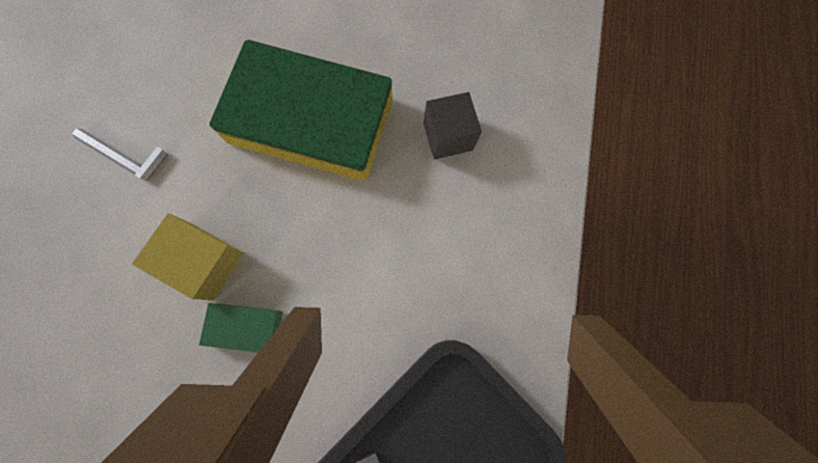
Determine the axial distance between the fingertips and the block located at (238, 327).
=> around 8.2 cm
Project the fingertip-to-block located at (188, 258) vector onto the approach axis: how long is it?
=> around 8.4 cm
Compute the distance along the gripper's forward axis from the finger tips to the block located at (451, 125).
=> around 12.4 cm
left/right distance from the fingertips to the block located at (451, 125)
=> 1.1 cm right
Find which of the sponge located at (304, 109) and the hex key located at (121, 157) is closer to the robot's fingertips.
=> the sponge
